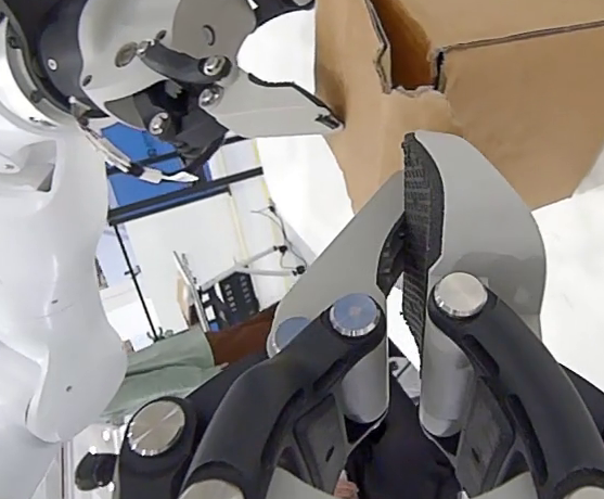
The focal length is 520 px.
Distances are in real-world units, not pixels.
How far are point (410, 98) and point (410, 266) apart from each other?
0.045m

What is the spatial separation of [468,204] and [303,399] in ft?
0.141

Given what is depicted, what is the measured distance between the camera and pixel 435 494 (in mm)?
1073

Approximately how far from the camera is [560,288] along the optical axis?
225 mm

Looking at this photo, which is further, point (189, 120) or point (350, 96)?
point (189, 120)

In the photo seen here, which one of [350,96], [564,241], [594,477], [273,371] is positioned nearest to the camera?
[594,477]

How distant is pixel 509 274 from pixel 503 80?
62 mm

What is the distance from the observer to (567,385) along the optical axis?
67mm

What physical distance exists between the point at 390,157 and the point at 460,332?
0.262 feet

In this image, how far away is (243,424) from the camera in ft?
0.239

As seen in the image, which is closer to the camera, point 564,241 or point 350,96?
point 350,96

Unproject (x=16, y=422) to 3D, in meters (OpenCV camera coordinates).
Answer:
(-0.219, 0.131, 0.479)

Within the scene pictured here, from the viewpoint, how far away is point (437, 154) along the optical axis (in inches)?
4.02

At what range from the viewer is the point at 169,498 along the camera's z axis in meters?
0.075

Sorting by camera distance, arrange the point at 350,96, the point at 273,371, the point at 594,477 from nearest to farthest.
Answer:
the point at 594,477, the point at 273,371, the point at 350,96

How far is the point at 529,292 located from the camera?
3.36 inches

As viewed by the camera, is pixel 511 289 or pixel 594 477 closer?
pixel 594 477

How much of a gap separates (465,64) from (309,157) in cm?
38.9

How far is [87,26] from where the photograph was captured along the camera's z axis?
8.97 inches

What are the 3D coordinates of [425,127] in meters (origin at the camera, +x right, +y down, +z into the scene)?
(0.029, -0.031, 0.129)

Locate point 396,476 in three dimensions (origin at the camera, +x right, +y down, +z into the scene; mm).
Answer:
(184, 461, 1113)

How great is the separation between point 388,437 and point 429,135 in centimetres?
113.0

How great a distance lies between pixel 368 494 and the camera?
1.149 m
